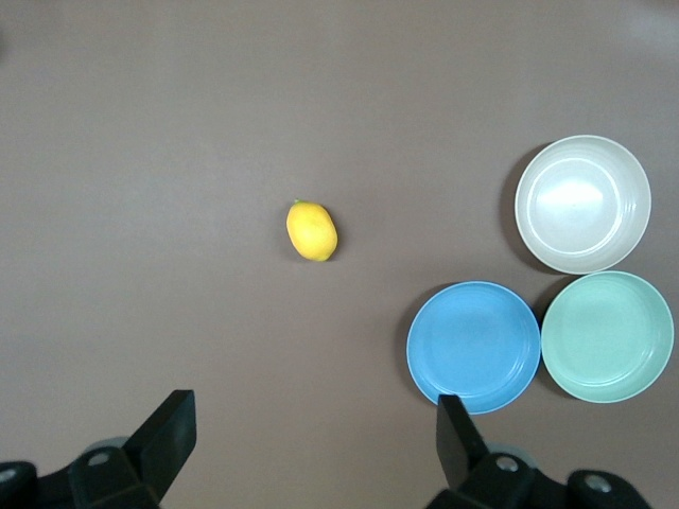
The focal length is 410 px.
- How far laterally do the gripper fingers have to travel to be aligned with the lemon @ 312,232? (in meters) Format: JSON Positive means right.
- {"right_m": -0.031}
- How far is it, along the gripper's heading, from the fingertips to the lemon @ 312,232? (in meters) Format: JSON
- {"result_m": 0.391}
